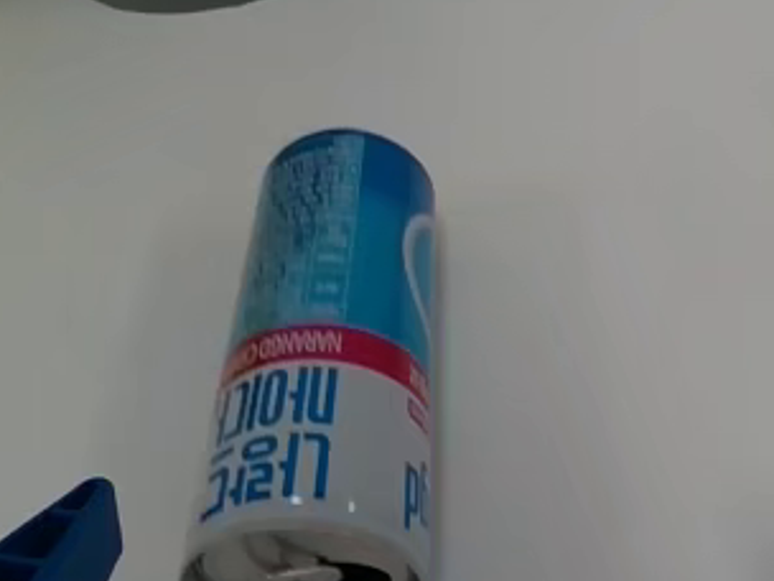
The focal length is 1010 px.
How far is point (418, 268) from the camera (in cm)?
27.1
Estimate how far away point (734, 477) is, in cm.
25.3
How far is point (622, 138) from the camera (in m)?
0.359
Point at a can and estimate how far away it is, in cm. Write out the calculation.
Position in the image: (319, 386)
Edges: (225, 367), (435, 409)
Span in pixels = √((435 - 225)² + (409 - 367)²) = 214 px
Actual span ≈ 5.1 cm
Depth = focal length · actual span / span in pixels = 1010 · 5.1 / 214 = 24.1 cm
